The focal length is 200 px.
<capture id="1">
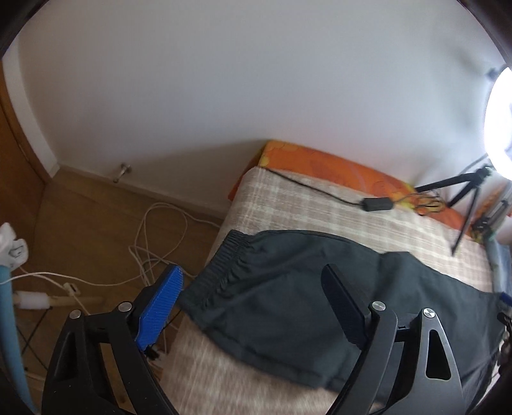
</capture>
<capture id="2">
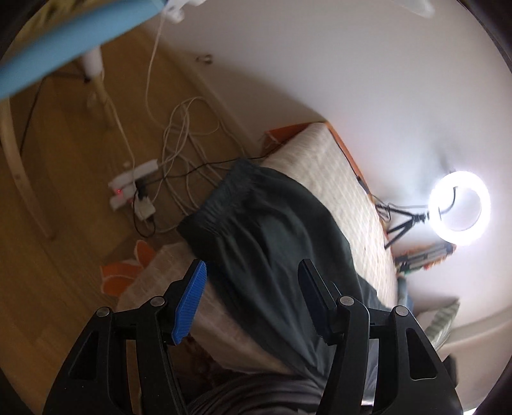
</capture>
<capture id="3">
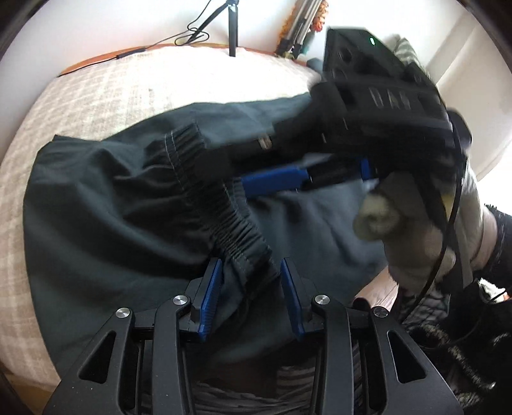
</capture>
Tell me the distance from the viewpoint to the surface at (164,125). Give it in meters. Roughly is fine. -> Relative to the camera, the surface at (164,125) sits at a depth of 0.17 meters.
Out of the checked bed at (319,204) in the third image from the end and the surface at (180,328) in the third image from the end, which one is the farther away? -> Of the pair the checked bed at (319,204) in the third image from the end and the surface at (180,328) in the third image from the end, the one farther out is the checked bed at (319,204) in the third image from the end.
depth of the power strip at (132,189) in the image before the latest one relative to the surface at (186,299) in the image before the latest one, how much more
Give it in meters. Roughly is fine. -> From the camera, the power strip at (132,189) in the image before the latest one is more distant than the surface at (186,299) in the image before the latest one by 0.31 meters.
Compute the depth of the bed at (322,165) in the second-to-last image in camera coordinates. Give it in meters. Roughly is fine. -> Looking through the camera, the bed at (322,165) in the second-to-last image is about 0.36 meters away.
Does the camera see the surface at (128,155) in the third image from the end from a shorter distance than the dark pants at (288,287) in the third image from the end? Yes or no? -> No
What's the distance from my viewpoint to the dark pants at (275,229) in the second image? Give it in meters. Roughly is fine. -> The dark pants at (275,229) in the second image sits 0.18 meters from the camera.
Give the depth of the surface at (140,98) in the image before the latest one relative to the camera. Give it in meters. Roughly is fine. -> The surface at (140,98) in the image before the latest one has a depth from the camera of 0.51 meters.
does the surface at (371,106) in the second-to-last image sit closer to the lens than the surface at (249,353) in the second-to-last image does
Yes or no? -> No
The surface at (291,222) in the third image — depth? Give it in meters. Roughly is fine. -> Along the camera's viewing axis, the surface at (291,222) in the third image is 0.17 meters out.
